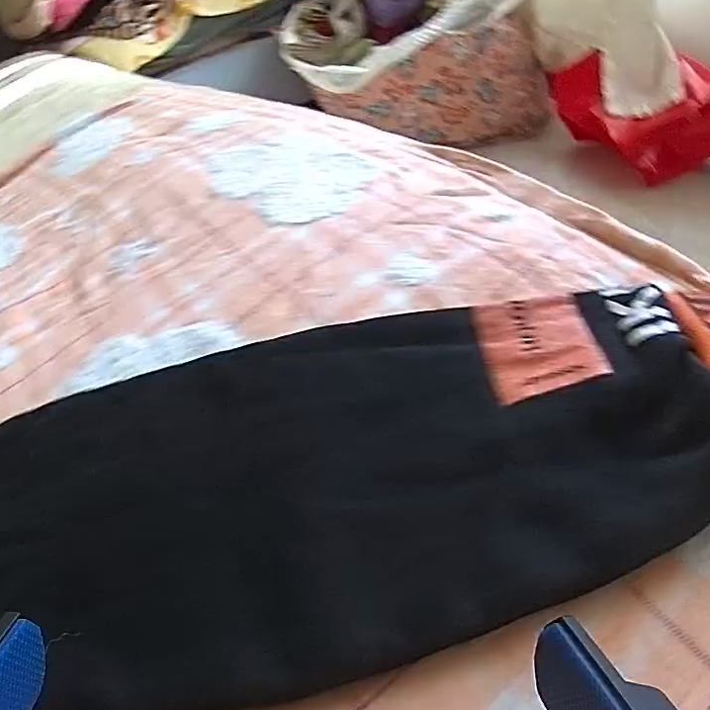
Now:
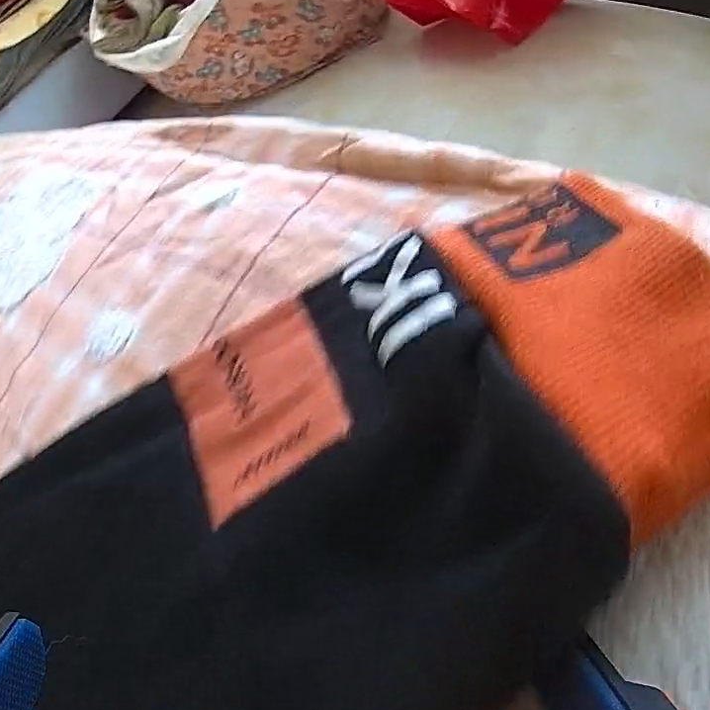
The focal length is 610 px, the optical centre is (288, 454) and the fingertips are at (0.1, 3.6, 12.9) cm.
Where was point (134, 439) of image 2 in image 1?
[434, 340]
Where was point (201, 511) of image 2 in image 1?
[489, 394]
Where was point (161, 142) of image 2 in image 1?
[436, 158]
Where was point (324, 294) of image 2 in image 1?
[589, 299]
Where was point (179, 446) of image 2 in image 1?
[472, 354]
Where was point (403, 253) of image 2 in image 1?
[645, 293]
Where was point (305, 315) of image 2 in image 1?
[573, 307]
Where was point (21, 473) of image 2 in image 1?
[330, 331]
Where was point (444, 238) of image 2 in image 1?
[669, 294]
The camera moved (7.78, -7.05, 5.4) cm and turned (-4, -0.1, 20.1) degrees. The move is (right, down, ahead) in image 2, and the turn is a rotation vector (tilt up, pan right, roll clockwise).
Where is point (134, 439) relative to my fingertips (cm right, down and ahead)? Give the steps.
In image 1: (434, 340)
Lens distortion: small
Corrected for the turn = (434, 340) rotated by (4, 0.1, -20.1) degrees = (381, 251)
Disparity in x = 381 - 134 = 247 px
Pixels from centre = 381 - 288 = 93 px
Depth = (focal length · move right - pixels from centre · move ahead) / disparity = (610 · 7.78 - 93 · 5.4) / 247 = (4745.8 - 502.2) / 247 = 4243.6 / 247 = 17.2 cm
Right of the camera = (x - centre x) · depth / focal length = (134 - 288) · 17.2 / 610 = -4.3 cm
Down from the camera = (y - centre y) · depth / focal length = (439 - 454) · 17.2 / 610 = -0.4 cm
From the fingertips = (right, down, depth) - fingertips = (-4.3, -0.4, 17.2) - (0.1, 3.6, 12.9) = (-4.4, -4.0, 4.3) cm
Between the fingers? no
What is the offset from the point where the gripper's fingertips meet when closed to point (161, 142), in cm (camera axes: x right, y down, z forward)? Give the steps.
In image 1: (436, 158)
Lens distortion: too large to triangulate
Depth ≈ 25.2 cm
Right of the camera ≈ -5.9 cm
Down from the camera ≈ -14.5 cm
From the fingertips = (right, down, depth) - fingertips = (-5.9, -14.5, 25.2) - (0.1, 3.6, 12.9) = (-6.0, -18.1, 12.3) cm
Between the fingers? no
